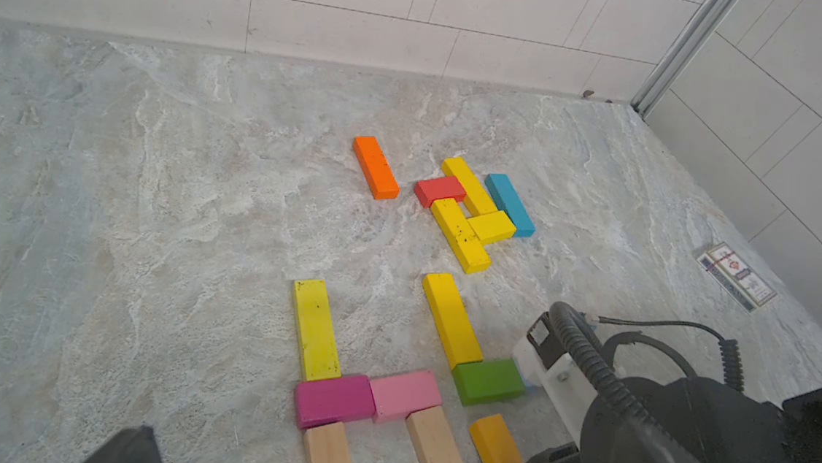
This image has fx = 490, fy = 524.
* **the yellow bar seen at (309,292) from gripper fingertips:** 34.7 cm
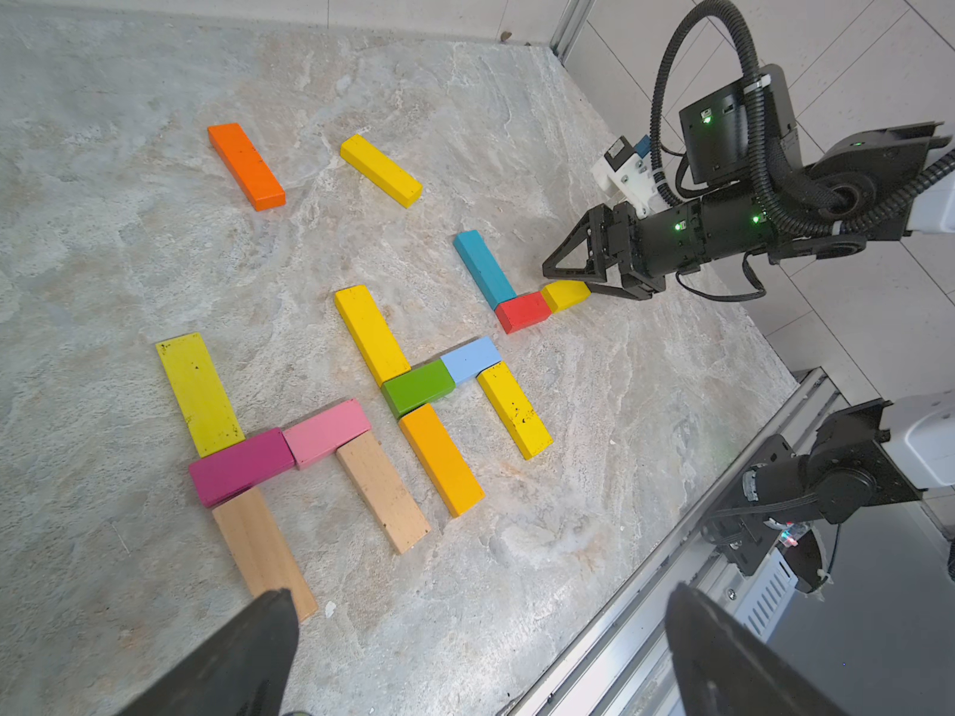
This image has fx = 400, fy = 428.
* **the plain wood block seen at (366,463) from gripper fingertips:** 23.5 cm
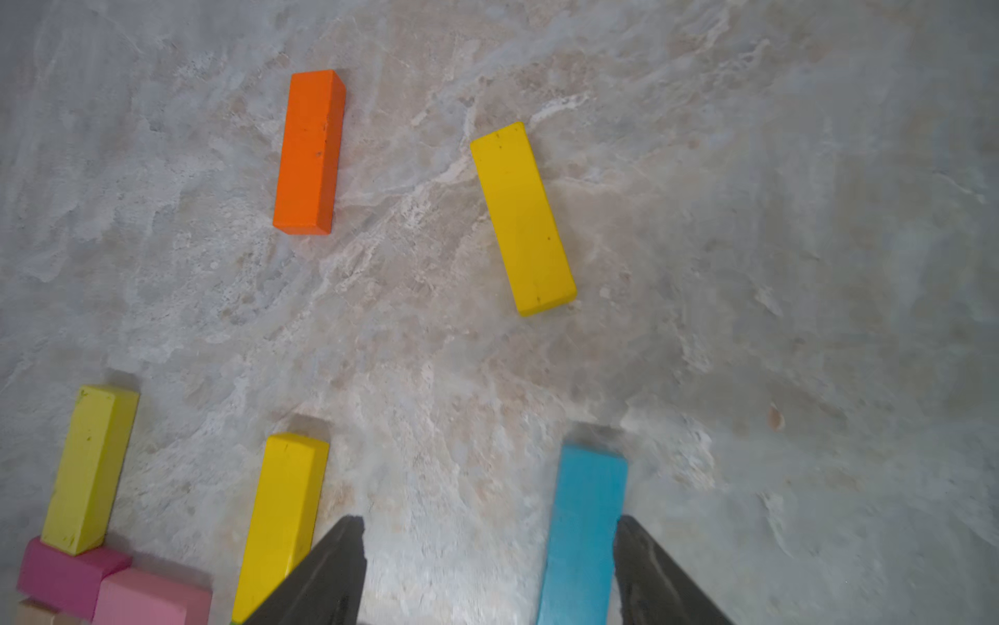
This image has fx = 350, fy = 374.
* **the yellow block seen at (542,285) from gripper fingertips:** 11.2 cm
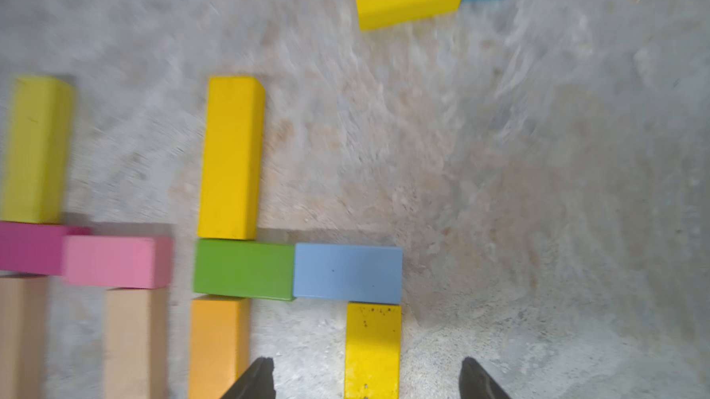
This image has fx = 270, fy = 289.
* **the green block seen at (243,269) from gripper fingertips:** 9.6 cm
